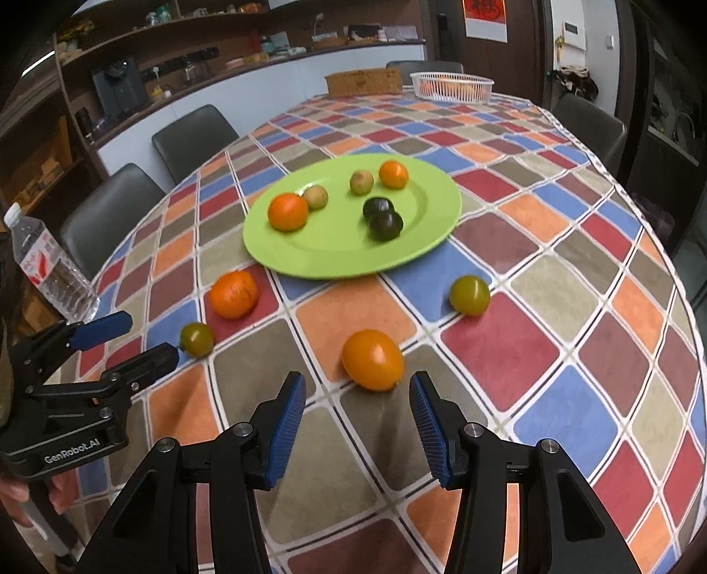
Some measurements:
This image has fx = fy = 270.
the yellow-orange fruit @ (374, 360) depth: 0.14 m
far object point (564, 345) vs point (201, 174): Point (201, 174)
